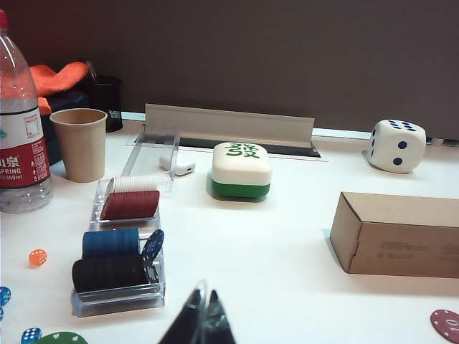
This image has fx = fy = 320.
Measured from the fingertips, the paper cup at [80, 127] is 16.1 in away.
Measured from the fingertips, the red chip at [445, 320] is 12.4 in away.
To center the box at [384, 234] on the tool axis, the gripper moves 6.4 in right and 5.5 in down.
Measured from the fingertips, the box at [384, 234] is 11.6 in away.
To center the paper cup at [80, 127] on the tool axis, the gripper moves 7.9 in left and 3.1 in down.
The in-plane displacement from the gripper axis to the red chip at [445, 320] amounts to 8.1 in right and 7.6 in down.
